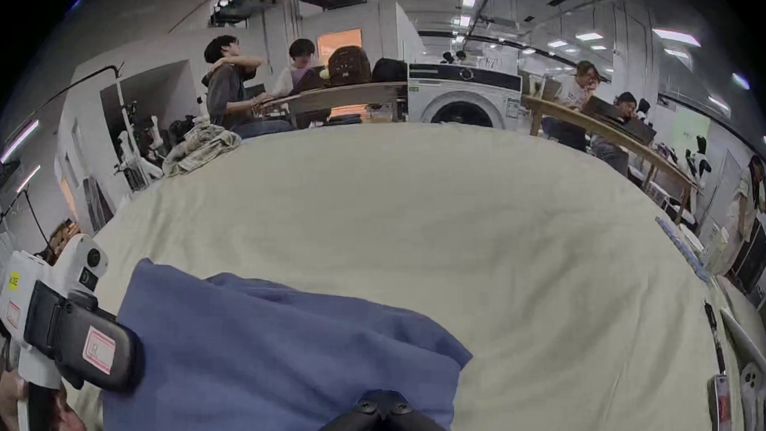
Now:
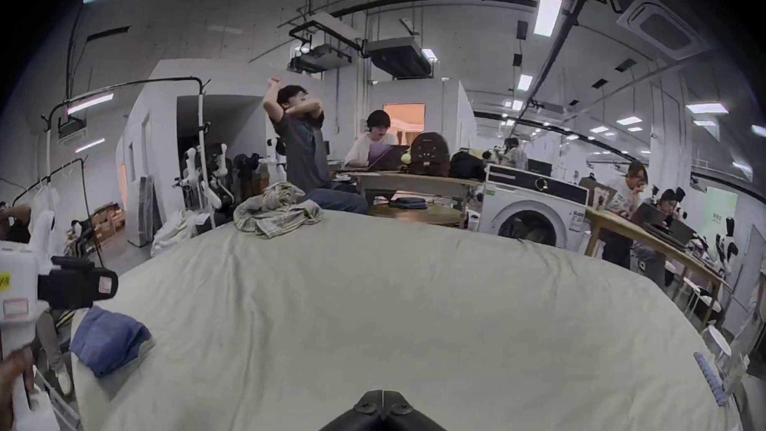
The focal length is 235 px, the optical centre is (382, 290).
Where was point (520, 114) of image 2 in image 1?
[470, 30]
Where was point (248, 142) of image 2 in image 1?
[180, 108]
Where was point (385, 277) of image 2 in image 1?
[274, 162]
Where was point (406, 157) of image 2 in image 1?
[325, 73]
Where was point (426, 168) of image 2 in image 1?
[346, 78]
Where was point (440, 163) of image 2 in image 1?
[358, 71]
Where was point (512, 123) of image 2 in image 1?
[462, 40]
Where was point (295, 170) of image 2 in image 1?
[220, 114]
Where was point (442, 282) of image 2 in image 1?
[327, 151]
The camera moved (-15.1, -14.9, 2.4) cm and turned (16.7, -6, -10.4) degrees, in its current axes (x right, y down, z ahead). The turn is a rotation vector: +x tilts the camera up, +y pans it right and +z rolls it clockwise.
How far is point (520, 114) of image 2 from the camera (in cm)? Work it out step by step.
Match in image 1: (470, 30)
Lens distortion: too large to triangulate
Depth ≈ 513.6 cm
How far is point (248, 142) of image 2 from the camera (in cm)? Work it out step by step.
Match in image 1: (180, 108)
Lens distortion: too large to triangulate
Depth ≈ 385.8 cm
